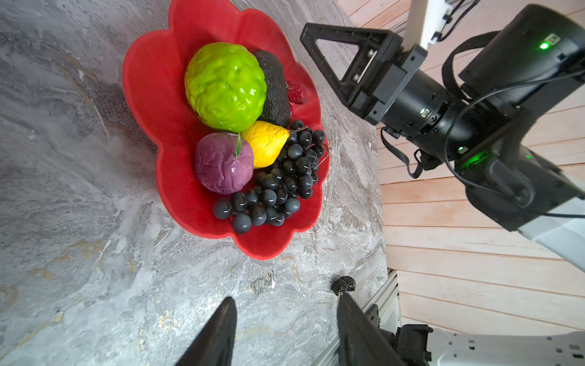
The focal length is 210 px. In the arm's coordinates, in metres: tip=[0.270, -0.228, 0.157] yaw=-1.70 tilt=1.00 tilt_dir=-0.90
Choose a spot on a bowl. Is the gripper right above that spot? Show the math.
Bowl: pixel (204, 22)
Going straight down, the gripper lands at: (169, 268)
Offset right in the picture ≈ -0.005 m, after correcting for the viewing angle (in raw pixels, the point is right of the landing spot)
Offset up in the picture ≈ 0.212 m
Picture right, in the arm's axes = (cos(yaw), sin(yaw)) = (cos(-1.70), sin(-1.70)) = (-0.129, -0.992)
Picture up, in the arm's axes = (-sin(yaw), cos(yaw)) = (0.992, -0.129)
Move = offset right × picture right + offset up × picture up = -0.005 × (-0.129, -0.992) + 0.212 × (0.992, -0.129) = (0.211, -0.022) m
Target = tip + move = (0.270, -0.228) + (0.211, -0.022) = (0.481, -0.250) m
Distance to move = √(0.211² + (-0.022)²) = 0.212 m
Lined up (within 0.02 m)? 0.212 ≥ 0.02, so no
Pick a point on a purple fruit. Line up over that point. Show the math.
Purple fruit: pixel (224, 172)
Going straight down, the gripper lands at: (169, 268)
Offset right in the picture ≈ 0.020 m
Offset up in the picture ≈ 0.079 m
Picture right, in the arm's axes = (cos(yaw), sin(yaw)) = (cos(-1.70), sin(-1.70)) = (-0.129, -0.992)
Picture up, in the arm's axes = (-sin(yaw), cos(yaw)) = (0.992, -0.129)
Move = offset right × picture right + offset up × picture up = 0.020 × (-0.129, -0.992) + 0.079 × (0.992, -0.129) = (0.076, -0.030) m
Target = tip + move = (0.270, -0.228) + (0.076, -0.030) = (0.346, -0.258) m
Distance to move = √(0.076² + (-0.030)²) = 0.082 m
Lined up to begin with (within 0.02 m)? 0.082 ≥ 0.02, so no
